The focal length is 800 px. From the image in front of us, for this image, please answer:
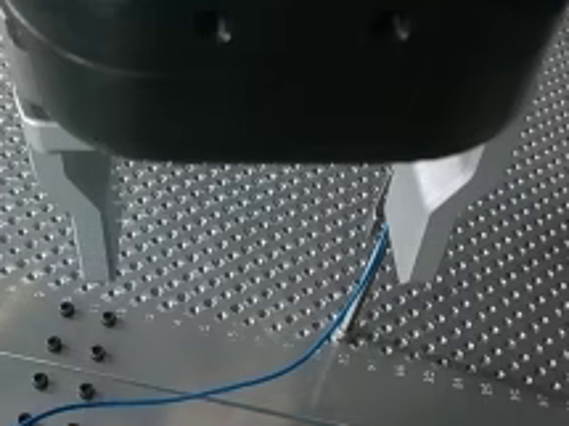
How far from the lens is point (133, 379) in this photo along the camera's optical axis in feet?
1.710

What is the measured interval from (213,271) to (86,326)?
0.108 m

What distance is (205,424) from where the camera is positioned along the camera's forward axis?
50.9cm

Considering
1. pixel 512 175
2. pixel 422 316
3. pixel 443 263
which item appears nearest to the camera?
pixel 422 316

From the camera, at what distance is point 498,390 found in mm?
580

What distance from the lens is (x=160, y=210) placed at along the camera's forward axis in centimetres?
63.6

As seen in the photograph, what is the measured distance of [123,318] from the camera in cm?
55.4

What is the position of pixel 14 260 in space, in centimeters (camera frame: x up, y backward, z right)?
(-3.5, -57.1, -19.7)

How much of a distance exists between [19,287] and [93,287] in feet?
0.171

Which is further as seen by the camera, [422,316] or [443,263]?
[443,263]

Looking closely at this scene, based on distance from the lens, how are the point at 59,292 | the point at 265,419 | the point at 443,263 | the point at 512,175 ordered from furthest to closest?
the point at 512,175 → the point at 443,263 → the point at 59,292 → the point at 265,419

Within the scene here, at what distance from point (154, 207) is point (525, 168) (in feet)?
1.150

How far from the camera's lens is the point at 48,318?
1.773 feet

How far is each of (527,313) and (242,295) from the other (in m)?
0.221

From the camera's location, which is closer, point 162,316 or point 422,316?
point 162,316

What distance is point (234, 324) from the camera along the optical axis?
57.1 centimetres

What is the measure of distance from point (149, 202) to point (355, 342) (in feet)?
0.648

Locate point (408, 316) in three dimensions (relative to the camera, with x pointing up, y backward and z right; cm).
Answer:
(-7.7, -61.1, 9.2)

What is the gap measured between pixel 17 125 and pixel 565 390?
0.479 metres

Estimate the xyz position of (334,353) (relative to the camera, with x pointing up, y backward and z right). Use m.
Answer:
(-0.099, -0.572, 0.035)

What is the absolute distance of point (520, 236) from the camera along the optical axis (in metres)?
0.699

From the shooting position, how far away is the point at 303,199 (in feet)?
2.232

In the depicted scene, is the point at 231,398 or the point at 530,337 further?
the point at 530,337
